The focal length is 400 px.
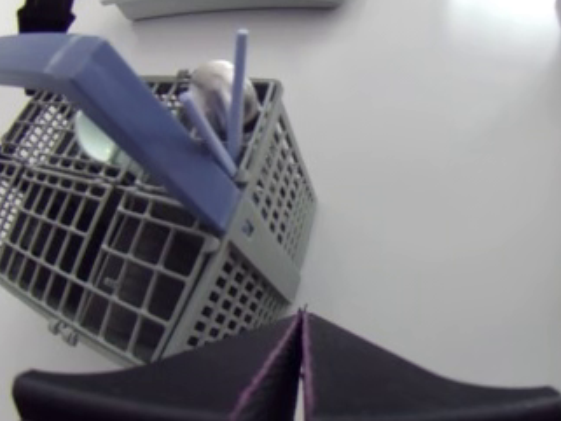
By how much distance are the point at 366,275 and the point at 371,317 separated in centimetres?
2.9

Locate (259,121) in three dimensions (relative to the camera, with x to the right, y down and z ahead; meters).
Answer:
(-0.010, -0.042, 0.186)

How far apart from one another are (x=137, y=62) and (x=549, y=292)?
1.614 feet

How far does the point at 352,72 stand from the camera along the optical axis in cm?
34.3

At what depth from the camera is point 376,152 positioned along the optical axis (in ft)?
0.972

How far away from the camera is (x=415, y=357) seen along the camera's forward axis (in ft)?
0.727

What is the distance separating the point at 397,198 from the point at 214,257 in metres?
0.163

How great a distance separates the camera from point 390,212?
0.888 feet

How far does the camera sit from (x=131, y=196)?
183 mm

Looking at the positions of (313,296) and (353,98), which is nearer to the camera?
(313,296)

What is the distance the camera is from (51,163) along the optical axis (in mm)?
222

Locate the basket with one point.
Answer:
(107,240)

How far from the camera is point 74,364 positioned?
282mm

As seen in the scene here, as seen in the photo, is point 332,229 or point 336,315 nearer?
point 336,315

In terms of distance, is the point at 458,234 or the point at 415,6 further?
the point at 415,6

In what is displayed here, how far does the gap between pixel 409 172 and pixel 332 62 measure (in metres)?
0.144

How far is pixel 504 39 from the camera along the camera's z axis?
1.054 feet

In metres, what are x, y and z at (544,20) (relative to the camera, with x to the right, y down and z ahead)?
(0.279, -0.210, 0.322)
